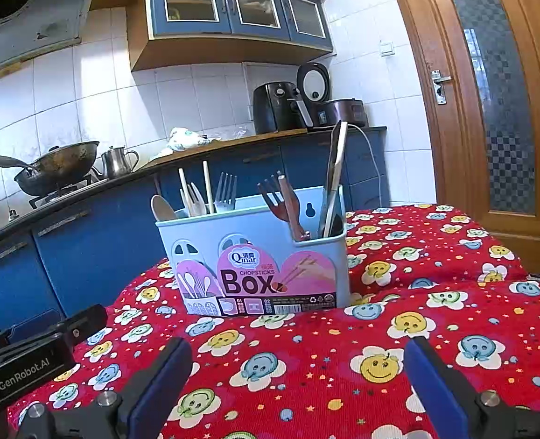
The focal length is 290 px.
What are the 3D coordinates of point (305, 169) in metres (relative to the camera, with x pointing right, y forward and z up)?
(0.135, 1.116, 0.200)

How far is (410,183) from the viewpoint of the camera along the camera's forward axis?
4.755ft

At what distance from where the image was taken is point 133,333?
0.937 ft

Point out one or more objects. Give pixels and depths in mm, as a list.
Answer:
- red smiley tablecloth (343,380): 158 mm
- light blue utensil box (259,259): 258 mm
- dark fork (275,203): 231 mm
- spoon (162,208): 297 mm
- wooden door (497,91): 914 mm
- air fryer (277,107): 1260 mm

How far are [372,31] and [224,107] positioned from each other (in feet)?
3.077

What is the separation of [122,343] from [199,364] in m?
0.124

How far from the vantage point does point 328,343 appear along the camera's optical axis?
197 millimetres

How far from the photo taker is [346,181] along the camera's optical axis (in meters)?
1.285

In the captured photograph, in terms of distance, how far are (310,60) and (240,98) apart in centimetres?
57.1

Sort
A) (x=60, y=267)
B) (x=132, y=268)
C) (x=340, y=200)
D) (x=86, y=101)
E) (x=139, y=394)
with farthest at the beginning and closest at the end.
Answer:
(x=86, y=101) → (x=132, y=268) → (x=60, y=267) → (x=340, y=200) → (x=139, y=394)

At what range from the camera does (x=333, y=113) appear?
141.0 cm

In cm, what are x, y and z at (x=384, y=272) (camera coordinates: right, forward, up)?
(12.7, 29.5, -5.7)

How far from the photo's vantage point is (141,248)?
2.398 ft

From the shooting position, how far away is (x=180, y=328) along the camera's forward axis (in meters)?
0.275

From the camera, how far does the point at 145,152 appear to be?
3.929 ft

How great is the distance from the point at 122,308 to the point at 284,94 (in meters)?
1.181

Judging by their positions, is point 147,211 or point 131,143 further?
point 131,143
